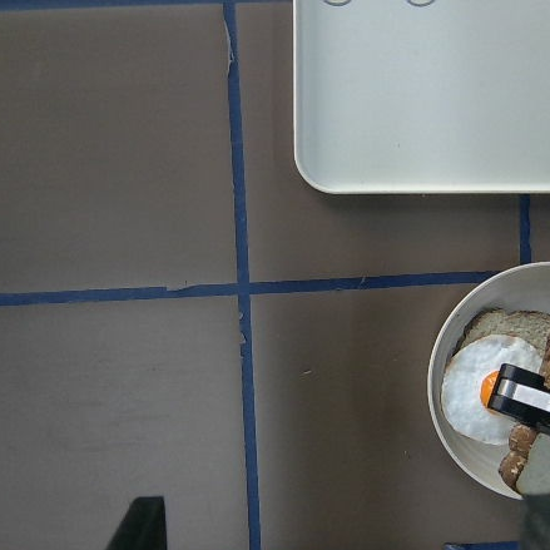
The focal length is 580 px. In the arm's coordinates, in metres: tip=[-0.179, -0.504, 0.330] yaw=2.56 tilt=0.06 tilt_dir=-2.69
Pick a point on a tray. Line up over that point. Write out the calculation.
Tray: at (452, 100)
Going straight down, the gripper lands at: (296, 346)
Error right in the picture ≈ 0.132 m
Error up in the picture ≈ 0.207 m
Picture right, in the arm's axes = (cos(yaw), sin(yaw)) = (cos(2.56), sin(2.56)) = (-0.836, 0.549)
Picture up, in the arm's axes = (-sin(yaw), cos(yaw)) = (-0.549, -0.836)
Move = error right * picture right + error up * picture up = 0.132 * (-0.836, 0.549) + 0.207 * (-0.549, -0.836) = (-0.224, -0.101) m
New position = tip + move = (-0.179, -0.504) + (-0.224, -0.101) = (-0.403, -0.605) m
Length of the move = sqrt((-0.224)^2 + (-0.101)^2) = 0.246 m
Already lined up (within 0.02 m)? 0.246 >= 0.02, so no
